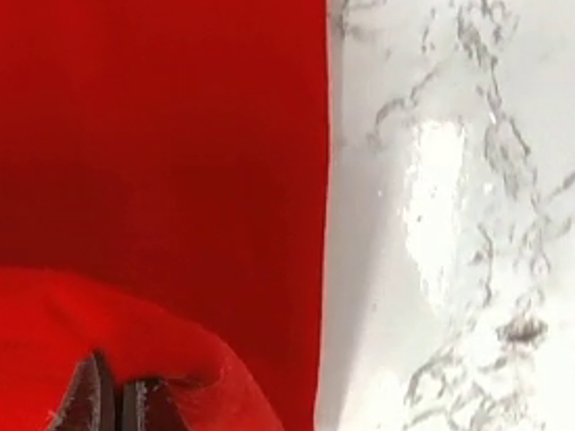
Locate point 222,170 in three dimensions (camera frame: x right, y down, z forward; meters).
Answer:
(-0.019, -0.013, 0.235)

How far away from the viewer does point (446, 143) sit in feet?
0.787

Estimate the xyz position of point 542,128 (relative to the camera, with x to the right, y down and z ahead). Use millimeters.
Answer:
(67, -23, 238)

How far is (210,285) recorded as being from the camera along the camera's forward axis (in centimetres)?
24.4

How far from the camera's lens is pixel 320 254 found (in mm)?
242

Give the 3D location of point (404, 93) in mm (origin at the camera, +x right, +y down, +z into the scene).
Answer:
(31, -33, 237)

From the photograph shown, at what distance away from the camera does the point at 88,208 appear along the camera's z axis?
0.238 meters

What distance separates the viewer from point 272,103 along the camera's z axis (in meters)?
0.230

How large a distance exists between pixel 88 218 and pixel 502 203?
118mm

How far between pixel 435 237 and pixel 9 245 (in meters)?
0.127

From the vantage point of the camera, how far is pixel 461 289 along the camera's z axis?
0.819 ft

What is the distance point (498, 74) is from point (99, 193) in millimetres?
114

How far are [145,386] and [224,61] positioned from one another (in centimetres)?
12.3

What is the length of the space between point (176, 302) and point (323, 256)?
4.5 centimetres

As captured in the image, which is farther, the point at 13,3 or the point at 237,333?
the point at 237,333

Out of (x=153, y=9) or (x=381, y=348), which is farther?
(x=381, y=348)

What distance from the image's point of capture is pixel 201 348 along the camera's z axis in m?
0.158

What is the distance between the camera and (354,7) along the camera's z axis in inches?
9.14

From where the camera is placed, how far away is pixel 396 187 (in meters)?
0.243

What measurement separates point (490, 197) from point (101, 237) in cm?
11.1

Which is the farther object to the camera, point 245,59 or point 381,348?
point 381,348
